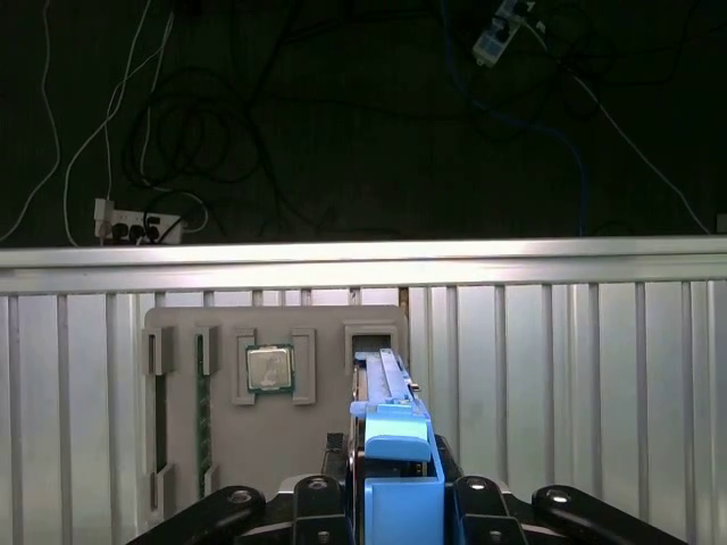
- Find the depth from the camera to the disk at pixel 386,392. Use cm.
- 17.5cm
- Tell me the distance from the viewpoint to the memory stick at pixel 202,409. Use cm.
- 34.1cm
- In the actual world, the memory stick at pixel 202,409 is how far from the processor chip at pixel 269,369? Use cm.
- 5.9cm
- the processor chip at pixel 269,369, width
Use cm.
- 3.6cm
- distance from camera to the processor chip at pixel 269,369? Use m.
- 0.346m
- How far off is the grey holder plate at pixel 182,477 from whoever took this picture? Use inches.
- 14.0in
